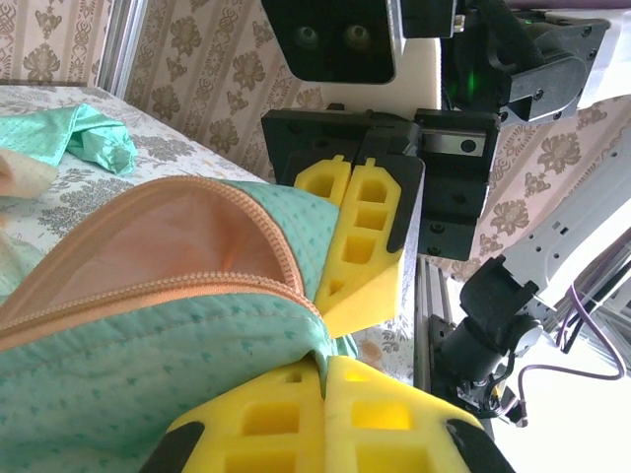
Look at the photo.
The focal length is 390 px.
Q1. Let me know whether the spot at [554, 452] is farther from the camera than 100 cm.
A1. No

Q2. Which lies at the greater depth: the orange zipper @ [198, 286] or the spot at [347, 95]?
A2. The spot at [347, 95]

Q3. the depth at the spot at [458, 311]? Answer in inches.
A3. 25.3 in

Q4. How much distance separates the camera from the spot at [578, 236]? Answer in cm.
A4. 37.9 cm

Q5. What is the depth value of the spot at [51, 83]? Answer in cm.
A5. 67.9 cm

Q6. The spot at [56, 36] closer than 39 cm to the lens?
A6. No

